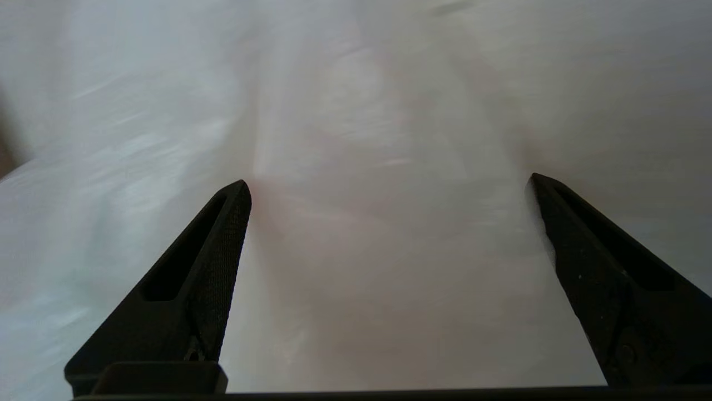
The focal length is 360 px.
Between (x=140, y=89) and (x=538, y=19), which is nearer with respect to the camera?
(x=538, y=19)

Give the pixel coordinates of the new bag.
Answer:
(356,112)

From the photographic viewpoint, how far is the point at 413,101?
180mm

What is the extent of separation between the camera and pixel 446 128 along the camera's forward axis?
0.589 feet

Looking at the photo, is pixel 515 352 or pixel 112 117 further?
pixel 112 117

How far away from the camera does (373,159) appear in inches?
7.23

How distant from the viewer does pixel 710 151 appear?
14.0cm

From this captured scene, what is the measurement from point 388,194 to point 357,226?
0.023 m

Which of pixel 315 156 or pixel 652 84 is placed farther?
pixel 315 156

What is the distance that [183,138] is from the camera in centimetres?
24.8

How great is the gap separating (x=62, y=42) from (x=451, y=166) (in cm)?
29.2

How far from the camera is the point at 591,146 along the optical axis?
0.507 feet

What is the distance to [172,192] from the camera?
0.260 m

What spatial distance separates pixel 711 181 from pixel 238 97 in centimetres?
22.9

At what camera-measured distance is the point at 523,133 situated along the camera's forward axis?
165 mm

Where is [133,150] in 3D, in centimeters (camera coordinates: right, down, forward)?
(-16.1, -4.0, 26.7)

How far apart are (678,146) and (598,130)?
0.094ft

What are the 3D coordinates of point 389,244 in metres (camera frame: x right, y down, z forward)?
(0.018, 0.020, 0.182)
